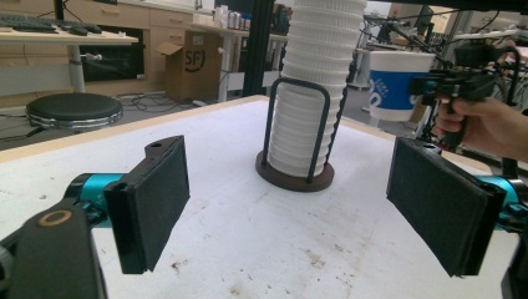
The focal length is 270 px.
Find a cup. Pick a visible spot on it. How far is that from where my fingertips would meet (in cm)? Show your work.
Where the fingertips would meet: at (289, 164), depth: about 11.2 cm
Cup: at (396, 65), depth: about 35.2 cm
Forward = object depth - fingertip depth = 35.2 - 11.2 = 24.0 cm
Right of the fingertips: about 16.4 cm
Down from the fingertips: about -11.5 cm
Straight-line distance = sqrt(forward^2 + right^2 + down^2) = sqrt(24.0^2 + 16.4^2 + (-11.5)^2) = 31.3 cm
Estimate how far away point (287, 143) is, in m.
0.327
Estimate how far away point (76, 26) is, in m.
1.301
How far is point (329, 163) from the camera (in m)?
0.384
